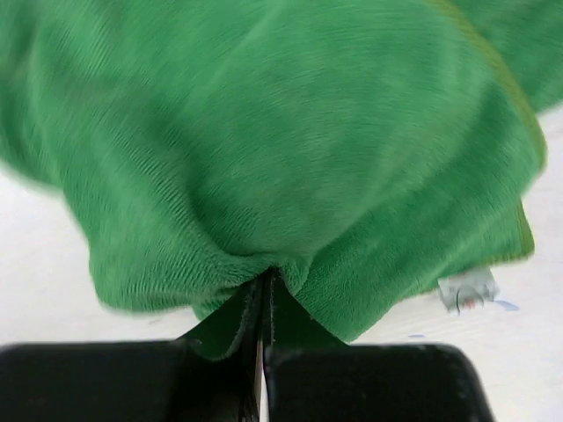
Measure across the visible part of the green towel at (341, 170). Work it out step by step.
Real size ≈ 21.8 cm
Edge pixels: (18, 170), (539, 170)
Size in pixels = 539 - 18 = 521 px
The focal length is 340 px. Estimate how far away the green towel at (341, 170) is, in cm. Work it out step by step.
Depth = focal length · real size / size in pixels = 340 · 21.8 / 521 = 14.2 cm
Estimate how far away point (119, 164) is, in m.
0.130
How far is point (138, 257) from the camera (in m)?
0.131
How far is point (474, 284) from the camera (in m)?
0.168
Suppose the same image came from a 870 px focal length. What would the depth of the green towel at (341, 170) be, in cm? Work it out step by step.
Depth = focal length · real size / size in pixels = 870 · 21.8 / 521 = 36.4 cm
